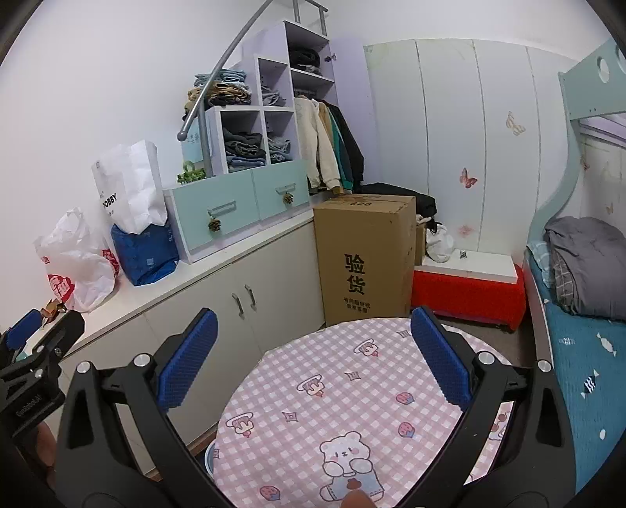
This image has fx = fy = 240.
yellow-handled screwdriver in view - no
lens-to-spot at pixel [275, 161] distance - 45.2 in
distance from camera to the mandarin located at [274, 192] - not visible
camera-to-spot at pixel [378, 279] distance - 43.9 in
